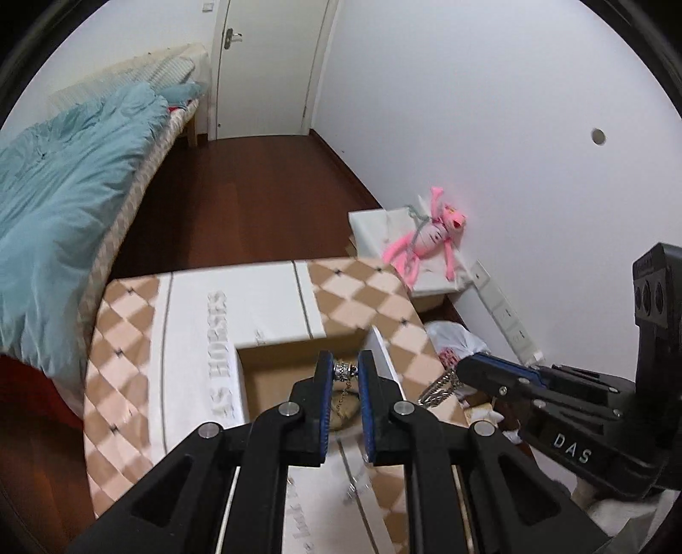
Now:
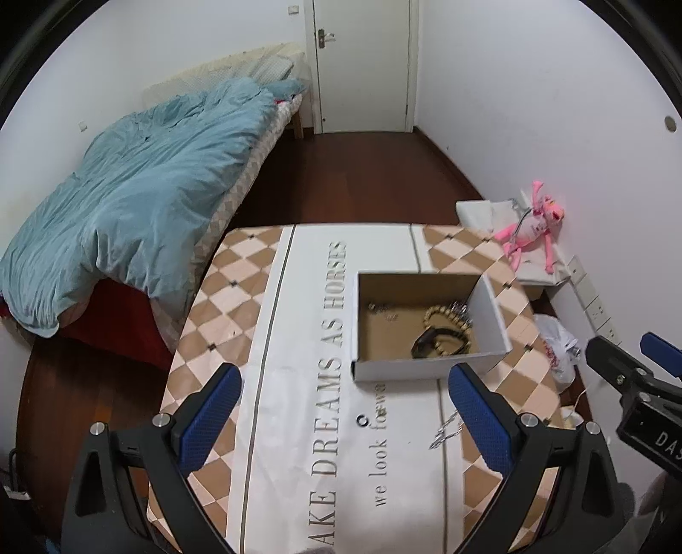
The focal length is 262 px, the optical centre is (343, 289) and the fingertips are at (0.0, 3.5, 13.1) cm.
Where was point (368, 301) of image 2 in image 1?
[253, 365]
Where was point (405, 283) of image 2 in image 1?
[287, 347]
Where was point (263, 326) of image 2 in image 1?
[155, 402]
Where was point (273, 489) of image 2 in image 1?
out of view
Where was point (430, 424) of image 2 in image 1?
[340, 482]
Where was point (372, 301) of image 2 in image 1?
[256, 366]
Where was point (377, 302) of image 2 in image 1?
[262, 367]
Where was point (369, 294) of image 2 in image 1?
[252, 361]
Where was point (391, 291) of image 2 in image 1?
[274, 355]
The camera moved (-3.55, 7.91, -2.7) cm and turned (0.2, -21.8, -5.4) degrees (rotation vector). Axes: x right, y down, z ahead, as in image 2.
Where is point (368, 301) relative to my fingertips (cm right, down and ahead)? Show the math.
In image 1: (253, 365)
Lens distortion: too large to triangulate
Estimated depth: about 36.6 cm
Right of the camera = (x - centre x) * depth / focal length = (368 - 343) * 36.6 / 262 = 3.5 cm
Down from the camera = (y - centre y) * depth / focal length = (301 - 289) * 36.6 / 262 = 1.7 cm
Offset = (right, down, depth) - fingertips = (3.5, 1.7, 36.6) - (0.0, 3.5, 13.1) = (3.5, -1.8, 23.5) cm
If I closed now, would that point be between the fingertips? no
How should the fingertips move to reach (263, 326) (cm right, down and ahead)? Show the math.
In image 1: (155, 402)
Lens distortion: too large to triangulate
Estimated depth: about 35.8 cm
Right of the camera: about -11.4 cm
Down from the camera: about 5.2 cm
Offset = (right, down, depth) - fingertips = (-11.4, 5.2, 35.8) - (0.0, 3.5, 13.1) = (-11.4, 1.7, 22.7) cm
If I closed now, would that point be between the fingertips? no
